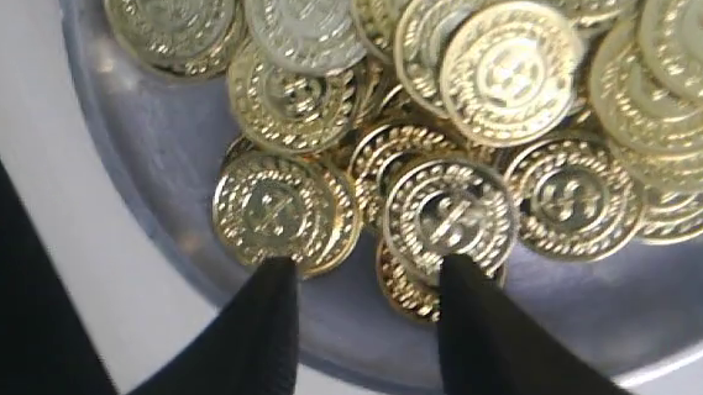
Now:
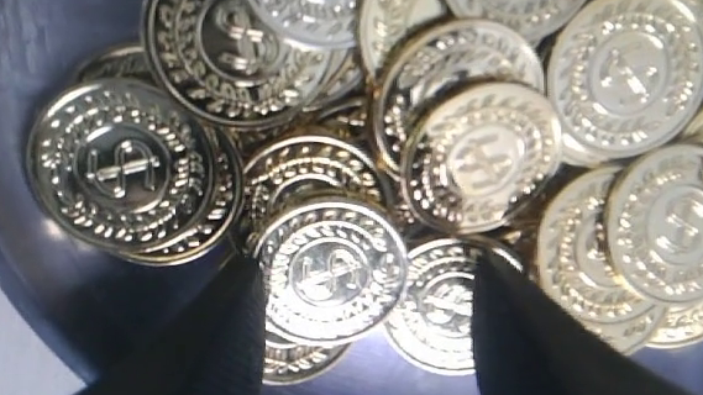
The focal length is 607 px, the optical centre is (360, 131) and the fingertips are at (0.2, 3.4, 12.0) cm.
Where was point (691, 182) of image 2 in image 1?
out of view
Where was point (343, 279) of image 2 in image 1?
[462, 219]
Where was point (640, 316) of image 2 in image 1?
out of view
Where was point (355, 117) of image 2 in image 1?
[402, 99]
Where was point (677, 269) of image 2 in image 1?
out of view
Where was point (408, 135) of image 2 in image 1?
[438, 88]
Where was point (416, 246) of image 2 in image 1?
[507, 167]
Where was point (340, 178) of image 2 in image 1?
[415, 146]
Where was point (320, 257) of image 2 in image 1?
[435, 210]
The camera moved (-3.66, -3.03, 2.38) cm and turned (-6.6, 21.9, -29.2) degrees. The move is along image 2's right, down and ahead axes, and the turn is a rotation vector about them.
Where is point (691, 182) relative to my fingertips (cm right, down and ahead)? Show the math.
Same point in image 1: out of view, so can't triangulate
Depth by eye ≈ 12.9 cm
Right of the camera = (x − centre x) × depth ÷ focal length = (691 − 360) × 12.9 ÷ 607 = 7.0 cm
Down from the camera = (y − centre y) × depth ÷ focal length = (182 − 131) × 12.9 ÷ 607 = 1.1 cm
From the fingertips = (right, down, depth) − fingertips = (7.0, 1.1, 12.9) − (0.2, 3.4, 12.0) = (6.8, -2.3, 0.9) cm
Between the fingers? no
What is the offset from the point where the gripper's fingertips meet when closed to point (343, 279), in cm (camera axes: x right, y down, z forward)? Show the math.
Same point in image 1: (462, 219)
Lens distortion: small
With the camera's turn undone = (462, 219) rotated by (6.6, -21.9, 29.2) degrees = (198, 131)
Shift in y = 131 − 279 = -148 px
Pixels from centre = 131 − 131 = 0 px
Depth = (focal length × move down − pixels from centre × move ahead) ÷ shift = (607 × (-3.03) − 0 × 2.38) ÷ (-148) = (-1839.21 − 0) ÷ (-148) = -1839.21 ÷ (-148) = 12.4 cm
Right of the camera = (x − centre x) × depth ÷ focal length = (343 − 360) × 12.4 ÷ 607 = -0.3 cm
Down from the camera = (y − centre y) × depth ÷ focal length = (279 − 131) × 12.4 ÷ 607 = 3.0 cm
From the fingertips = (right, down, depth) − fingertips = (-0.3, 3.0, 12.4) − (0.2, 3.4, 12.0) = (-0.5, -0.4, 0.4) cm
Between the fingers? yes
